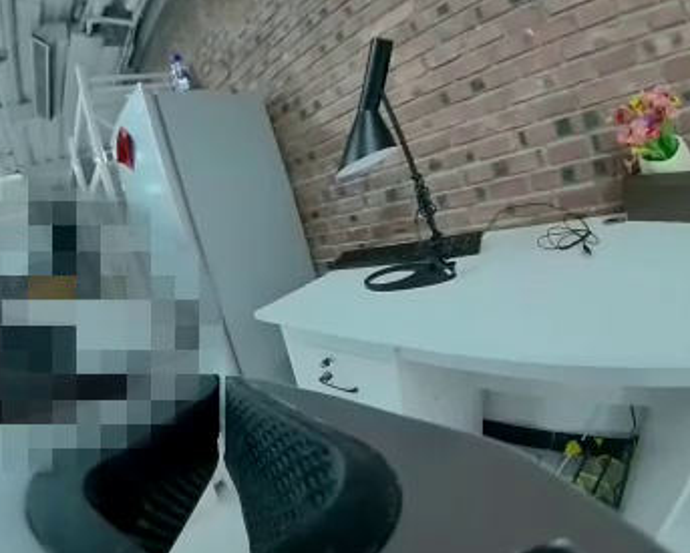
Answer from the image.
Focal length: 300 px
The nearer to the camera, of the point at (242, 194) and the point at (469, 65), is the point at (469, 65).
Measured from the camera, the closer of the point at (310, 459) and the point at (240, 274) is the point at (310, 459).
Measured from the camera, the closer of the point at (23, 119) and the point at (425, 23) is the point at (425, 23).
